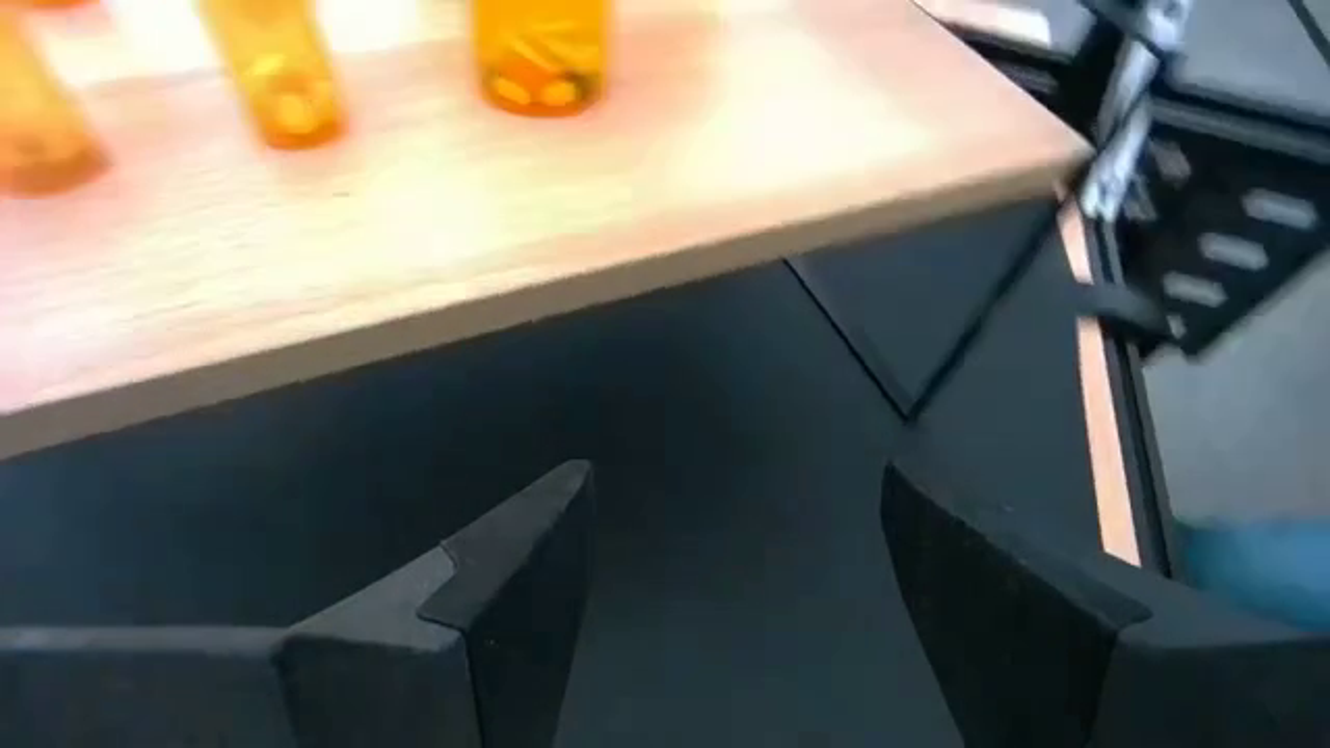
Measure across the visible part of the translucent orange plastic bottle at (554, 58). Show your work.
Physical size ~ 3.5 cm
Opposite edges: (476, 58), (605, 58)
Size in pixels = 605 - 476 = 129 px
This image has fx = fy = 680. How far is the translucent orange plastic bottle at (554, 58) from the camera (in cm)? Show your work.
Depth = focal length * physical size / size in pixels = 680 * 3.5 / 129 = 18.4 cm
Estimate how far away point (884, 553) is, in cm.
28.1
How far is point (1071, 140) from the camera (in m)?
0.214
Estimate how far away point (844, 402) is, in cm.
32.6
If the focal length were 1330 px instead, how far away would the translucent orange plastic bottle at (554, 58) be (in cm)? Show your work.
Depth = focal length * physical size / size in pixels = 1330 * 3.5 / 129 = 36.1 cm
